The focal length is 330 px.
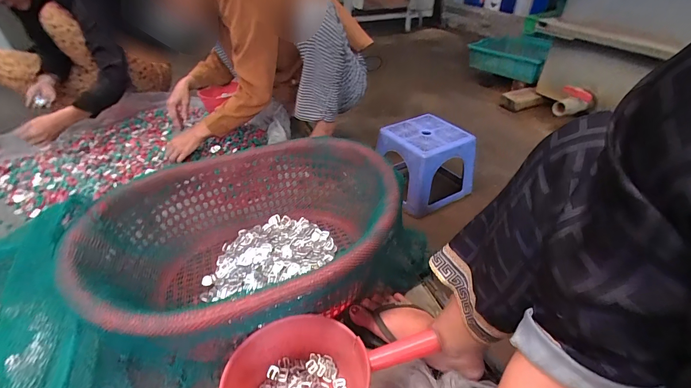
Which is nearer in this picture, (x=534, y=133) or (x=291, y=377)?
(x=291, y=377)

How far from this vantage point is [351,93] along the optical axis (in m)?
1.037

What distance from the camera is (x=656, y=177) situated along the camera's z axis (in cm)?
17.2

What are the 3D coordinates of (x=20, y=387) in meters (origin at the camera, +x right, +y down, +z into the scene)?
(-0.507, 0.302, 0.510)

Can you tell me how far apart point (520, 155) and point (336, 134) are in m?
0.796

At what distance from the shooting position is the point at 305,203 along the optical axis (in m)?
0.811

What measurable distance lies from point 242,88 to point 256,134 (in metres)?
0.226

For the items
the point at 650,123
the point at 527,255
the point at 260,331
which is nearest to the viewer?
the point at 650,123

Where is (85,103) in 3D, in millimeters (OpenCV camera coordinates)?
(-855, -298, 1076)

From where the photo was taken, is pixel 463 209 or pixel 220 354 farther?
pixel 463 209

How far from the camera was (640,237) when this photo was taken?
0.183 m

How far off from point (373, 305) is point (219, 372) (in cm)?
27.5

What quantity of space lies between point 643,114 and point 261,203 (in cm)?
70.4

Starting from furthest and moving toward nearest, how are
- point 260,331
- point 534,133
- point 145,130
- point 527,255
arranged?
point 534,133 → point 145,130 → point 260,331 → point 527,255

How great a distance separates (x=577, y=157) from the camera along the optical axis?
26.4 centimetres

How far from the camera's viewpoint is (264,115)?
1.170 meters

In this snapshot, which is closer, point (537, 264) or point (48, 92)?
point (537, 264)

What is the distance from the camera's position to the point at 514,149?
141.2 centimetres

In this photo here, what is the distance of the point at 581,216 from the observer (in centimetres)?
23.7

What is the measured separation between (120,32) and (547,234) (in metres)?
1.469

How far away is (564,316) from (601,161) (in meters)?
0.118

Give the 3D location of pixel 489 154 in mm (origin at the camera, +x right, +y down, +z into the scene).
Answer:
(627, -172, 1421)

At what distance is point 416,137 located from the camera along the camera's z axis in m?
1.006
